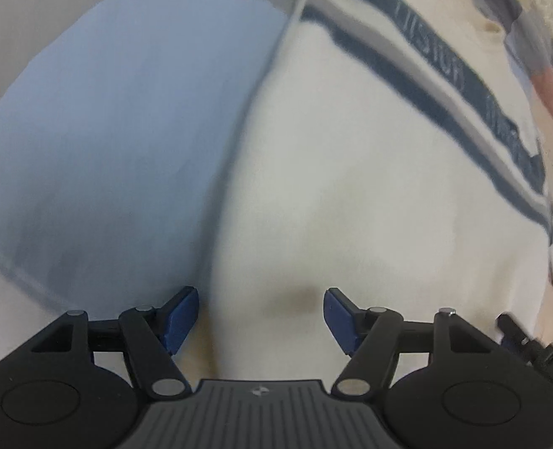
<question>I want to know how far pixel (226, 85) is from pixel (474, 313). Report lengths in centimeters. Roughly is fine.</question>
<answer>30 centimeters.</answer>
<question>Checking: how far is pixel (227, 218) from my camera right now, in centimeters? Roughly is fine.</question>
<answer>17 centimeters.</answer>
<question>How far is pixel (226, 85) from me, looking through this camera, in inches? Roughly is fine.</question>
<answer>7 inches.</answer>
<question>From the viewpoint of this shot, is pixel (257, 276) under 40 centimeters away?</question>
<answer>Yes.</answer>
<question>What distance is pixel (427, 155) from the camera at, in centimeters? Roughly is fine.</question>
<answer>25 centimeters.</answer>
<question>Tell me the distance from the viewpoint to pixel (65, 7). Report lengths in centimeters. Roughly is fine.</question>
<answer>14 centimeters.</answer>
